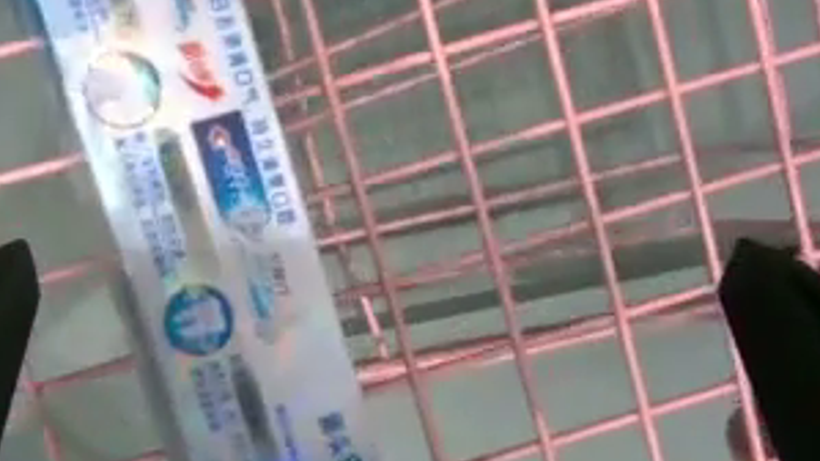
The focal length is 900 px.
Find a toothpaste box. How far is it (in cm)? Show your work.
Location: (215, 248)
Opposite edges: (114, 234), (294, 179)
Apparent size = √((294 - 114)² + (234 - 179)²) = 188 px
Actual size ≈ 3.2 cm
Depth = focal length · actual size / apparent size = 900 · 3.2 / 188 = 15.3 cm
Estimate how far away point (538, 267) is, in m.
0.810
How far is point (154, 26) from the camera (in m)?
0.148
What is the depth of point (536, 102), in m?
0.786
